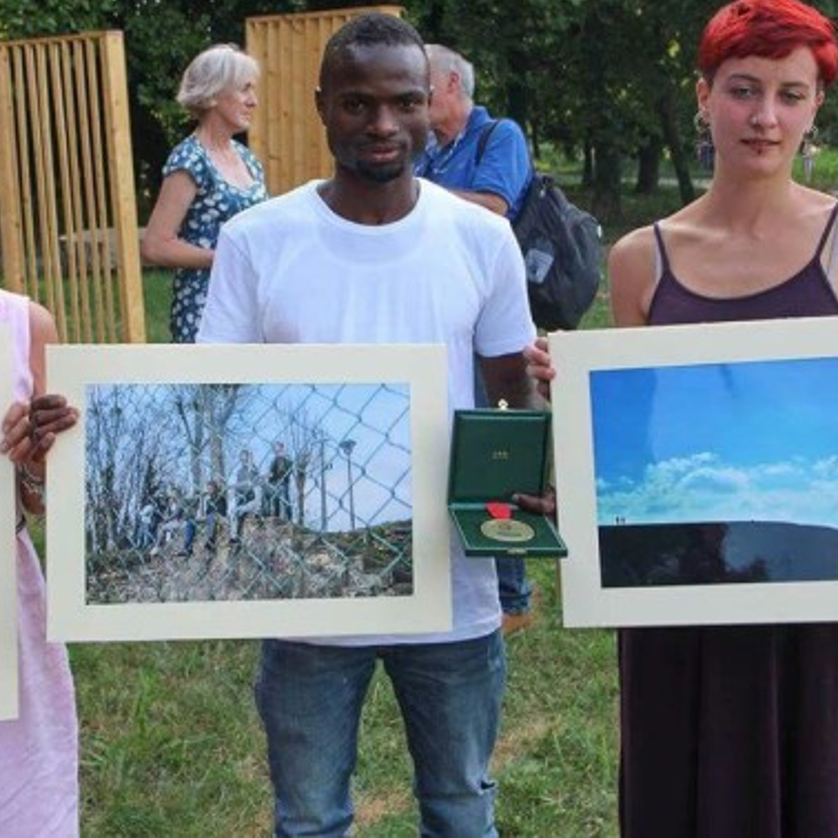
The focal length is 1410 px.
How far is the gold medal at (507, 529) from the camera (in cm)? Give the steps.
Endpoints: (480, 530), (534, 530)
True span ≈ 8.4 cm
Apparent span = 534 − 480 = 54 px
Distance = focal length × true span ÷ apparent span = 1410 × 8.4 ÷ 54 = 219.3 cm
